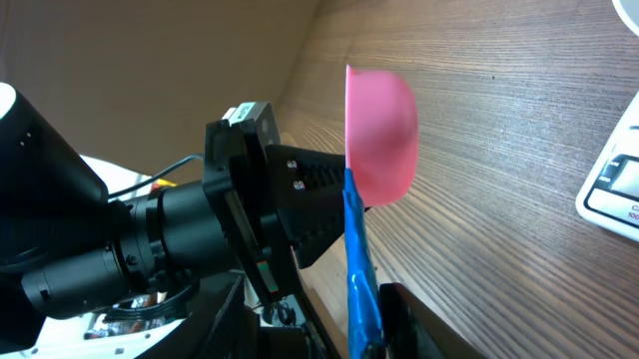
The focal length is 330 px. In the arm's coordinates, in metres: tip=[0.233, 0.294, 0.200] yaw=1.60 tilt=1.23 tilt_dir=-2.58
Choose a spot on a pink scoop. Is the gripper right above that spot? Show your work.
Pink scoop: at (382, 134)
Spot straight below the gripper: (599, 333)
Error right in the image ≈ 0.002 m
Error up in the image ≈ 0.075 m
Image right, in the arm's axes = (cos(yaw), sin(yaw)) = (cos(1.60), sin(1.60)) = (-0.029, 1.000)
Image up, in the arm's axes = (-sin(yaw), cos(yaw)) = (-1.000, -0.029)
Move = error right × image right + error up × image up = 0.002 × (-0.029, 1.000) + 0.075 × (-1.000, -0.029) = (-0.075, 0.000) m
New position = tip + move = (0.233, 0.294) + (-0.075, 0.000) = (0.158, 0.294) m
Length of the move = √((-0.075)² + 0.000²) = 0.075 m
Lined up (within 0.02 m)? 0.075 ≥ 0.02, so no
